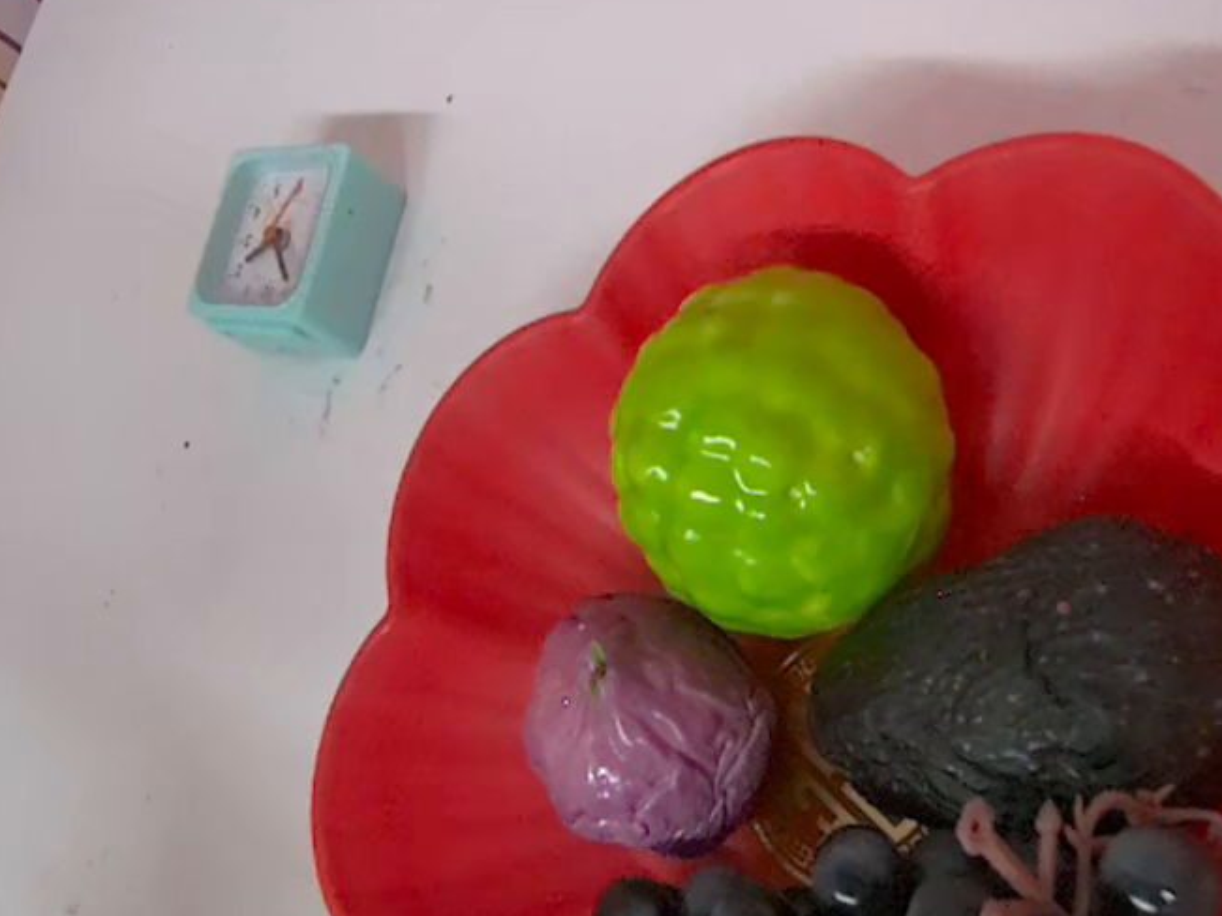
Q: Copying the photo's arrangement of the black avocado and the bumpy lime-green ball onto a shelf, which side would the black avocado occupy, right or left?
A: right
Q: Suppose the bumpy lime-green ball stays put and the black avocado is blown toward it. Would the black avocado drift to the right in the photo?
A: no
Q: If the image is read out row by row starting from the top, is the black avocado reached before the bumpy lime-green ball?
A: no
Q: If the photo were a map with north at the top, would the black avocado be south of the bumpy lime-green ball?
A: yes
